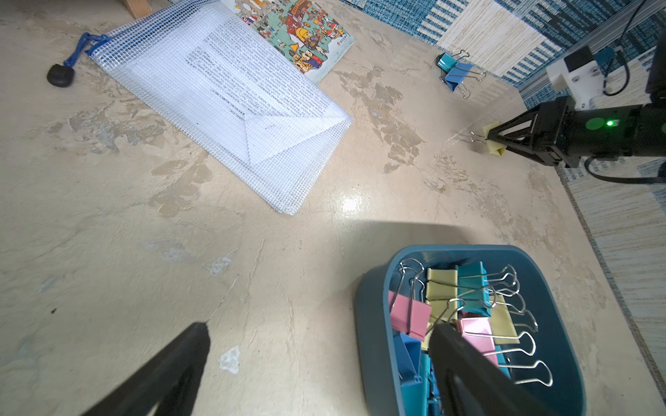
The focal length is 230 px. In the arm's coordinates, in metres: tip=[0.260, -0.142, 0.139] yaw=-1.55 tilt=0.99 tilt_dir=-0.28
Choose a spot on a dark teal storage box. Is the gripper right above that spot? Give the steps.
Dark teal storage box: pixel (370, 324)
Spot straight below the gripper: (263, 329)
Offset right in the image ≈ 0.084 m
Offset up in the image ≈ 0.003 m
Image right, in the arm's axes = (cos(yaw), sin(yaw)) = (cos(-1.55), sin(-1.55)) = (0.021, -1.000)
Image up, in the arm's axes = (-sin(yaw), cos(yaw)) = (1.000, 0.021)
Move = offset right · image right + offset up · image up = 0.084 · (0.021, -1.000) + 0.003 · (1.000, 0.021) = (0.005, -0.084) m
New position = tip + move = (0.260, -0.142) + (0.005, -0.084) = (0.265, -0.226) m
Distance to move = √(0.005² + (-0.084)²) = 0.084 m
Lined up (within 0.02 m)? 0.084 ≥ 0.02, so no
